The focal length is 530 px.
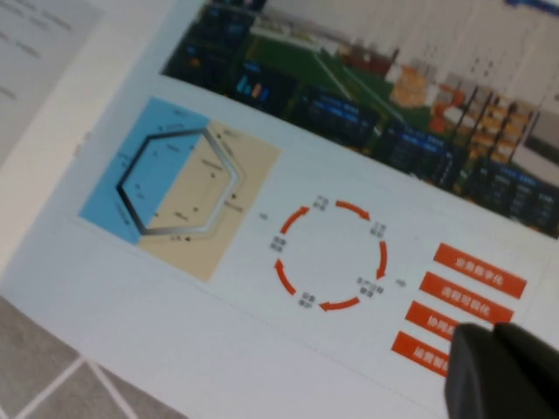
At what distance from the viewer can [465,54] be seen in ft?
0.737

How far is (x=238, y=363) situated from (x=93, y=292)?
0.223 ft

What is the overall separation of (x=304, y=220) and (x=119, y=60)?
118 millimetres

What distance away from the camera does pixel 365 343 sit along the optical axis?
0.650 feet

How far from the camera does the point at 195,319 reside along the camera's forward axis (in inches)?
8.30

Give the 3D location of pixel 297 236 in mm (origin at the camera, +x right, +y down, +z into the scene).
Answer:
(8, 6, 212)

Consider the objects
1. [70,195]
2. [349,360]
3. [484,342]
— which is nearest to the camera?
[484,342]

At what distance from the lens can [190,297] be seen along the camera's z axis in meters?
0.213

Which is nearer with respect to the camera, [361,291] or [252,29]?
[361,291]

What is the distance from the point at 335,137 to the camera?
0.223m

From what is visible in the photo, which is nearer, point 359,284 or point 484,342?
point 484,342

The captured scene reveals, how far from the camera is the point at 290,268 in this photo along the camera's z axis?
0.687 feet

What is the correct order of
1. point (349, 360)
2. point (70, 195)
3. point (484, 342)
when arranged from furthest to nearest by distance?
point (70, 195), point (349, 360), point (484, 342)

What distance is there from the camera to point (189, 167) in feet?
0.747

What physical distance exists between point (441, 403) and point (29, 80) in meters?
0.230

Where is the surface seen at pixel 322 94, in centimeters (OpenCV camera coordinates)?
(1.9, -5.4, 22.9)

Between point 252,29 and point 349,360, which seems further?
point 252,29

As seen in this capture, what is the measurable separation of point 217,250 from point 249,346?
4.0 centimetres

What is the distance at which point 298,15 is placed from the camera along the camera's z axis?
241 mm

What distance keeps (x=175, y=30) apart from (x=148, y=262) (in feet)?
0.358

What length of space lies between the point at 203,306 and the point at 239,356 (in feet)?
0.081

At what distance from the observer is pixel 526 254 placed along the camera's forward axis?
0.199 meters

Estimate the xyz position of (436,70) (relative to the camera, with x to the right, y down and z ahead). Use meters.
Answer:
(0.067, -0.063, 0.225)
